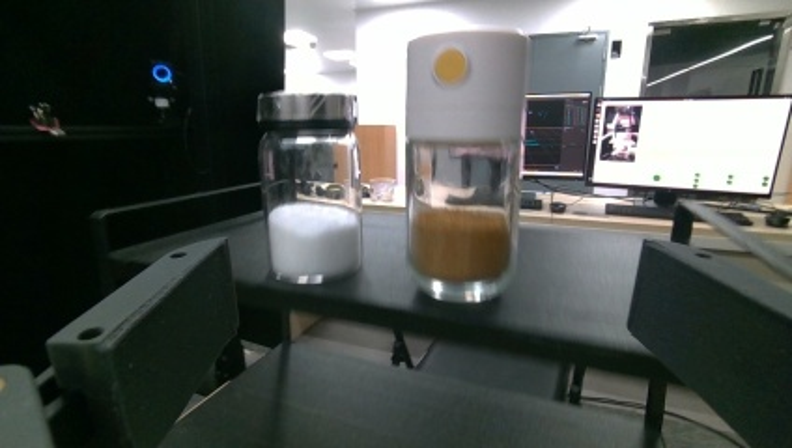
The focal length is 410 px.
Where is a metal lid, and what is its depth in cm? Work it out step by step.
Pixel: (325, 109)
Endpoints: (306, 95), (306, 125)
Apparent size = 125 - 95 = 30 px
Actual size ≈ 2.7 cm
Depth = focal length * actual size / apparent size = 410 * 2.7 / 30 = 36.9 cm
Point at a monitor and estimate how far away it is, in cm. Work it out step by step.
Pixel: (557, 111)
Endpoints: (554, 178), (558, 94)
Apparent size = sqrt((558 - 554)^2 + (178 - 94)^2) = 84 px
Actual size ≈ 33.7 cm
Depth = focal length * actual size / apparent size = 410 * 33.7 / 84 = 164.5 cm
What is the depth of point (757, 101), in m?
1.352
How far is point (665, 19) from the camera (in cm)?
280.7
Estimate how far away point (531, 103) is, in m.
1.667
